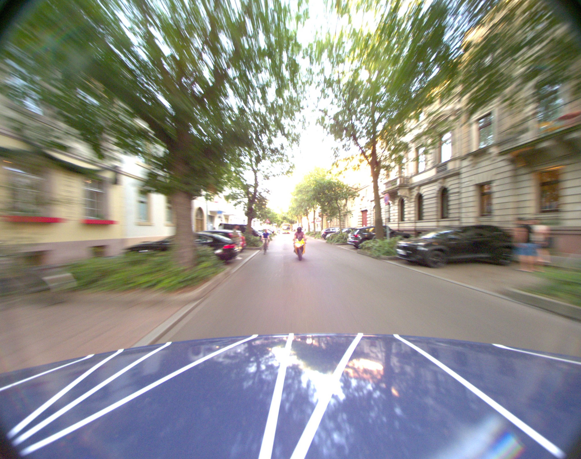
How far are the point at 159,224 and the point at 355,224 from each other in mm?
26133

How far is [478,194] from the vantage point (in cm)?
1175

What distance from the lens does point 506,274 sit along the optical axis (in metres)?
6.88

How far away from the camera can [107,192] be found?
9901mm

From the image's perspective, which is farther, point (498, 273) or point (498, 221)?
point (498, 221)

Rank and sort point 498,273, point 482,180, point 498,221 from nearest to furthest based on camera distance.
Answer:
point 498,273 → point 498,221 → point 482,180

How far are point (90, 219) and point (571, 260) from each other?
65.7 feet

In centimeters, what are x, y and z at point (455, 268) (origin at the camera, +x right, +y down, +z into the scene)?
(633, 143, 787)

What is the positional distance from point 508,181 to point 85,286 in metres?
16.5

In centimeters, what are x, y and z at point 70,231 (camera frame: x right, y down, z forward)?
(-886, -2, 817)

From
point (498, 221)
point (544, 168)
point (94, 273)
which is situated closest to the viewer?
point (94, 273)

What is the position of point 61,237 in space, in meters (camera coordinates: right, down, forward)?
(-8.85, 0.21, 7.83)

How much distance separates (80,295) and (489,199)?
1725 cm

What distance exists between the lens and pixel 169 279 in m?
4.80

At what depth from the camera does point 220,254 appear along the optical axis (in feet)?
26.9

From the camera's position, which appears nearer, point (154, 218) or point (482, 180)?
point (482, 180)

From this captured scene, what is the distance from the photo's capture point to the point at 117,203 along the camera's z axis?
34.4ft

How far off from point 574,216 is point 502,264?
141 inches

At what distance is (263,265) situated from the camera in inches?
385

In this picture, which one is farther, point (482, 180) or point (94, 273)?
point (482, 180)

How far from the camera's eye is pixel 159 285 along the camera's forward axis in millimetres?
4502

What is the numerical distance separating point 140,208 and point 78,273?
8.59 metres

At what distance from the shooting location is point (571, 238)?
7.91 meters
